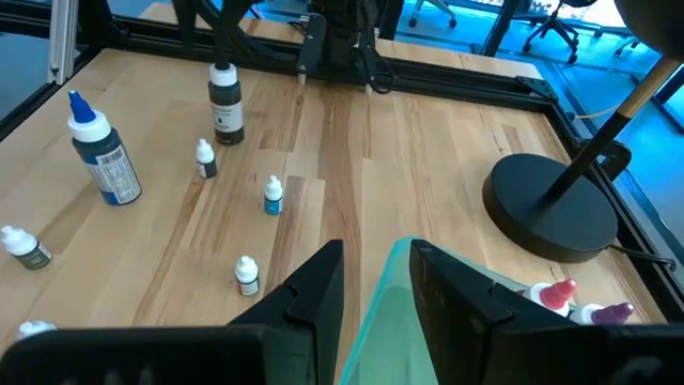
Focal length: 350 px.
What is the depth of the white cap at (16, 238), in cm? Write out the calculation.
True span ~ 2.1 cm
Opposite edges: (9, 252), (23, 229)
Span in pixels = sqrt((23 - 9)**2 + (252 - 229)**2) = 27 px
Depth = focal length * true span / span in pixels = 350 * 2.1 / 27 = 27.2 cm
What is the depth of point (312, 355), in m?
0.06
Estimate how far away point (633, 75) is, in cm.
287.1
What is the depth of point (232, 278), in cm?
31.7
